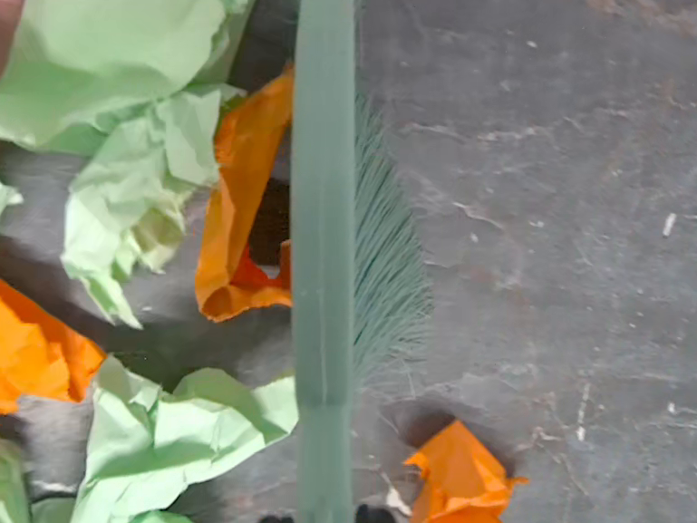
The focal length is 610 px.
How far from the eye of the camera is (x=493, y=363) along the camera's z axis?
243 mm

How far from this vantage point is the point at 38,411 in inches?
7.35

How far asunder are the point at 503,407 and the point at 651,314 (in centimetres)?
7.5

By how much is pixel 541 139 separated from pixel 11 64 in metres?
0.171

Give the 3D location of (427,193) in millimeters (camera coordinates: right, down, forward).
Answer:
(27, -23, 211)

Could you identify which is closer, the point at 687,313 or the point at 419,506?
the point at 419,506

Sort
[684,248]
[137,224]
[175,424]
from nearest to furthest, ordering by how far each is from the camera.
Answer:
[137,224] → [175,424] → [684,248]

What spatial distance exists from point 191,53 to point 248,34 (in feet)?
0.110

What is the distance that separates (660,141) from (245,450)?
187mm

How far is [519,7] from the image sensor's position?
20.1 centimetres

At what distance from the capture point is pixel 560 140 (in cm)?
22.3

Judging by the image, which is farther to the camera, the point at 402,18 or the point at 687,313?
the point at 687,313

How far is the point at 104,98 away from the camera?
0.459ft

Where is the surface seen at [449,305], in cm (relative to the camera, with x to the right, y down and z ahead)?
(3.6, 1.4, 22.8)

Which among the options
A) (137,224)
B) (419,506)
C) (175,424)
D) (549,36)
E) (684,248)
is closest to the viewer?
(137,224)

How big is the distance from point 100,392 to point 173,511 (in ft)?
0.189

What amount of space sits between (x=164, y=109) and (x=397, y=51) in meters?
0.081

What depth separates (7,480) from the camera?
18.1cm

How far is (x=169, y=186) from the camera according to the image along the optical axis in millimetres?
154

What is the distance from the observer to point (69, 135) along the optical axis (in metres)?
0.144

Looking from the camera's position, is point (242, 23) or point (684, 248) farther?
point (684, 248)

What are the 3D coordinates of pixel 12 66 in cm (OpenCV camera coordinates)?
(-8.1, -4.4, 13.9)

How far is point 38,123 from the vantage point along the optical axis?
5.37 inches
